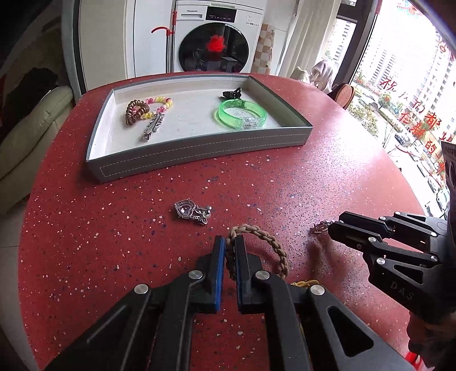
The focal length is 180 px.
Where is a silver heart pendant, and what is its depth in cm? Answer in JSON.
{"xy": [191, 212], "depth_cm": 15.1}
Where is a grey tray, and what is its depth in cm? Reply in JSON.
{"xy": [199, 148], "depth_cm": 18.0}
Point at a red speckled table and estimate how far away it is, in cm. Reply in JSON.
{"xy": [285, 185], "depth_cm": 19.4}
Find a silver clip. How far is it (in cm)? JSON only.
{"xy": [152, 128], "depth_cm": 20.3}
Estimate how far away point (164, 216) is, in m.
0.15
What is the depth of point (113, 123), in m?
0.22
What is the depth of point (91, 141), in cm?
14.3
